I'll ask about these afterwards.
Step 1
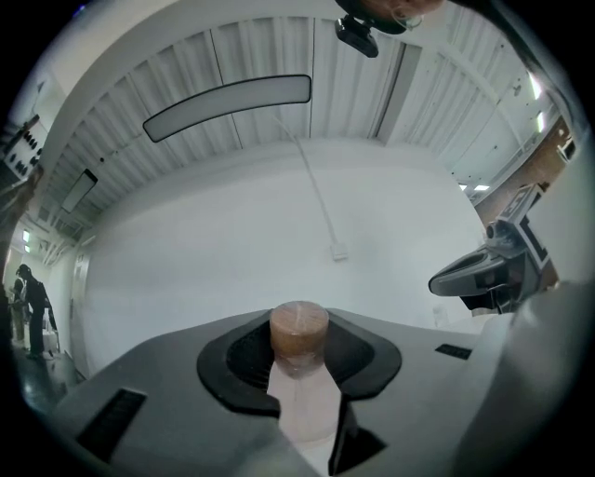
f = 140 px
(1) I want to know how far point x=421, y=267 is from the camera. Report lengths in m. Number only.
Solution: 0.758
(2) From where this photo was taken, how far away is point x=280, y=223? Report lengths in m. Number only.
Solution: 0.886
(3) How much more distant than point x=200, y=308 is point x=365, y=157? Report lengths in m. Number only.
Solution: 0.539
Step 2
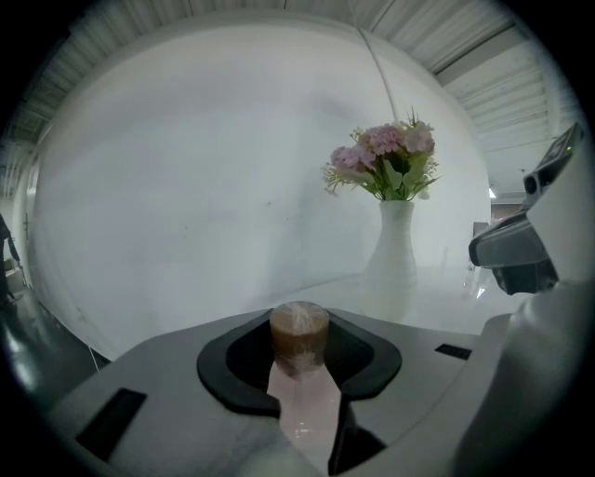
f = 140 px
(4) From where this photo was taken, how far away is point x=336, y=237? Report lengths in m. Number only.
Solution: 0.445
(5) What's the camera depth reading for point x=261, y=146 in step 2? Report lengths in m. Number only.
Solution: 0.370
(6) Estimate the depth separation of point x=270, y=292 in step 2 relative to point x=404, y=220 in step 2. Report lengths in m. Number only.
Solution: 0.235
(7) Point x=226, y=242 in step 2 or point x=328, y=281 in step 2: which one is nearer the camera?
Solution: point x=226, y=242 in step 2
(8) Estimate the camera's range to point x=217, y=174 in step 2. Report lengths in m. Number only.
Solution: 0.357
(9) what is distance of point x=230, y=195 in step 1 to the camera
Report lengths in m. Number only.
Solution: 0.992
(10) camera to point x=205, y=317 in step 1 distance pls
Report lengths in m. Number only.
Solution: 0.651
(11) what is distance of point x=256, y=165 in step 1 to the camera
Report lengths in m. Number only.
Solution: 1.134
